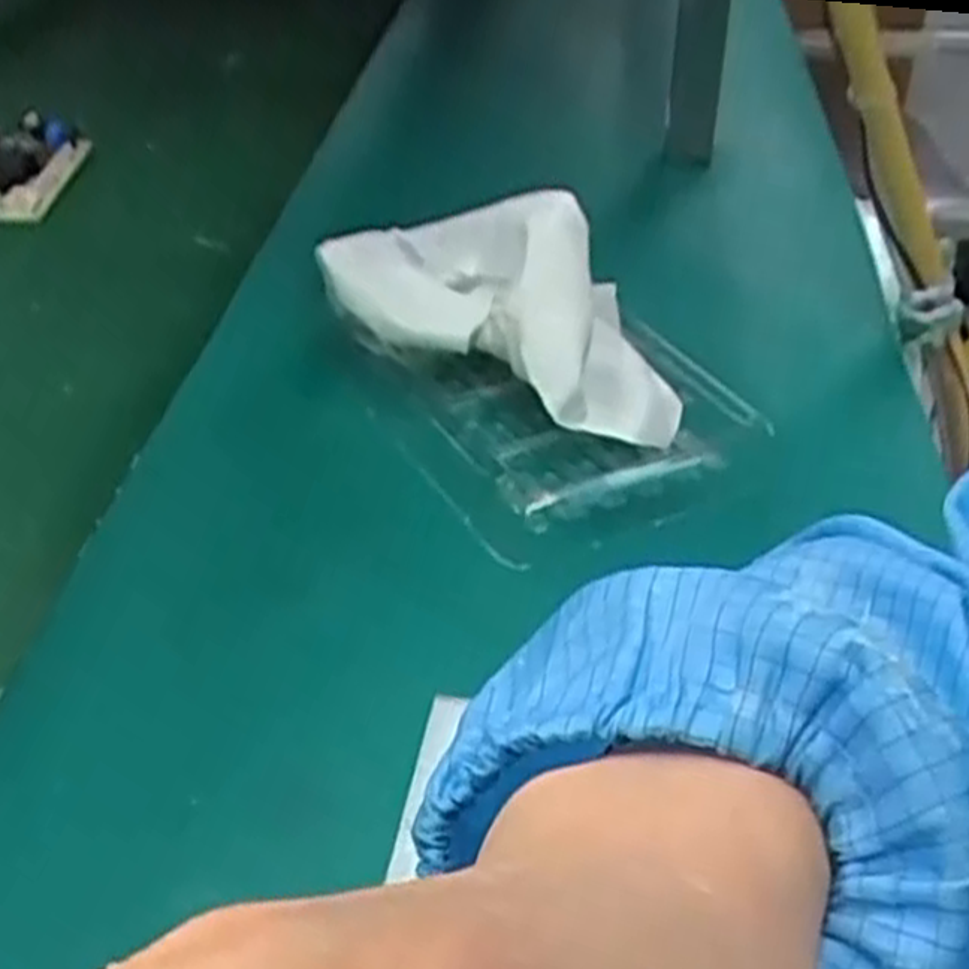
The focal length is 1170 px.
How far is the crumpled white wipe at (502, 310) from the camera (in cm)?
51.6
